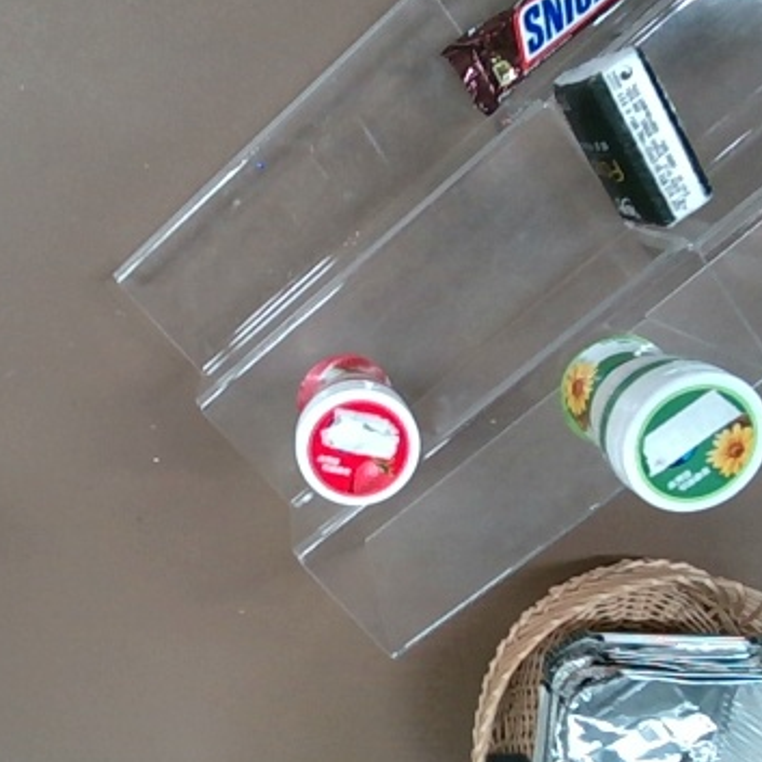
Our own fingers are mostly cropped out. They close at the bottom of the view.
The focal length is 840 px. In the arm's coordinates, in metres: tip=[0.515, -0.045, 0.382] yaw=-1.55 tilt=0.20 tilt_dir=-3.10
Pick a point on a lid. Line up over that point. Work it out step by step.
Lid: at (687, 439)
Spot straight below the gripper: (277, 392)
Error right in the image ≈ 0.153 m
Error up in the image ≈ 0.013 m (measured in the arm's xy plane; from this camera angle, the point appears below the landing spot)
Image right, in the arm's axes = (cos(yaw), sin(yaw)) = (cos(-1.55), sin(-1.55)) = (0.021, -1.000)
Image up, in the arm's axes = (-sin(yaw), cos(yaw)) = (1.000, 0.021)
Move = error right * image right + error up * image up = 0.153 * (0.021, -1.000) + 0.013 * (1.000, 0.021) = (0.016, -0.153) m
New position = tip + move = (0.515, -0.045) + (0.016, -0.153) = (0.531, -0.198) m
Distance to move = sqrt(0.016^2 + (-0.153)^2) = 0.154 m
Lined up already (within 0.02 m)? 0.154 >= 0.02, so no
